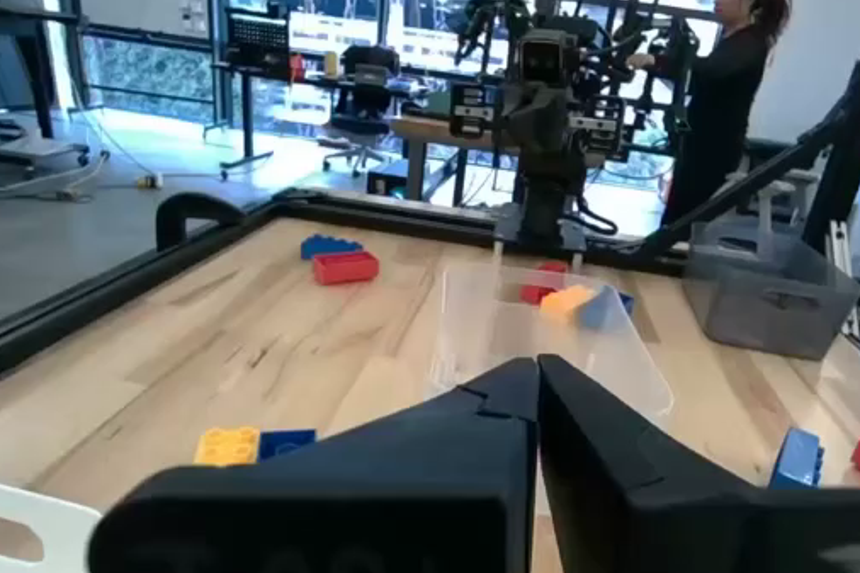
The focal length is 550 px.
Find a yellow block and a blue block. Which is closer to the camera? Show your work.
Yellow block: at (226, 448), depth ≈ 31.0 cm
Blue block: at (796, 473), depth ≈ 35.6 cm
Comparison: 31.0 < 35.6
Answer: yellow block
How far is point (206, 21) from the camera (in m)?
4.201
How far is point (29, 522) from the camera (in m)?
0.187
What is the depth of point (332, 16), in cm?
400.6
